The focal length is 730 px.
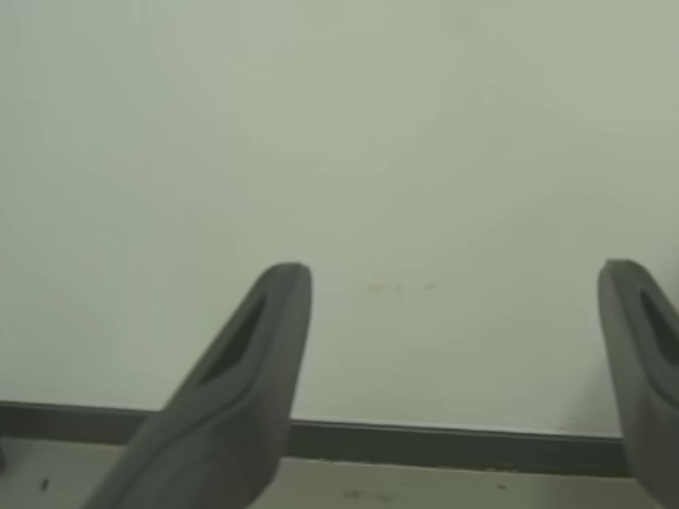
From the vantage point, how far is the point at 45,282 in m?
0.75

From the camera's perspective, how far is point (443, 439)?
0.73 metres

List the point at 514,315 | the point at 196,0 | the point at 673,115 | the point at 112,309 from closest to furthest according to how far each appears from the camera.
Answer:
the point at 673,115
the point at 196,0
the point at 514,315
the point at 112,309

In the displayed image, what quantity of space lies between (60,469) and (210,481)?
32.58 inches

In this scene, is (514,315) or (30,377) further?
(30,377)

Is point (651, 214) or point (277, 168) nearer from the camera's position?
point (651, 214)

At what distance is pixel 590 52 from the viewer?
49.2cm

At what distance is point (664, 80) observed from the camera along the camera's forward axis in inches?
19.12

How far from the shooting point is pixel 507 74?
1.700 ft

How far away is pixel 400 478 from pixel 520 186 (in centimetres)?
34.8

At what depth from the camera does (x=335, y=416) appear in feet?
2.48

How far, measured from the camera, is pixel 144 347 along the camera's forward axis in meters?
0.77

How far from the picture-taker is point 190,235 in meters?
0.68

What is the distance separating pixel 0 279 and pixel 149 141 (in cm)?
24.0

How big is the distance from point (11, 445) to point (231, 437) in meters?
0.88

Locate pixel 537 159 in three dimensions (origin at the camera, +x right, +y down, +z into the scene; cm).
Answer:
(15.0, -7.4, 54.5)

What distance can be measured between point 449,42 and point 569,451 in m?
0.42

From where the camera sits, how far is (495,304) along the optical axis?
628 mm

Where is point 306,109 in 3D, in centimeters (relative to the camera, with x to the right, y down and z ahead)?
(-2.4, -11.3, 57.9)

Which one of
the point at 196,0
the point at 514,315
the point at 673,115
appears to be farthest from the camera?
the point at 514,315

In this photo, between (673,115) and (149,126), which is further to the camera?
(149,126)

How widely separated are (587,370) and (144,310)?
420 mm

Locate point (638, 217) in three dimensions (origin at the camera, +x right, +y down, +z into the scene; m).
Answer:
(0.233, -0.031, 0.546)
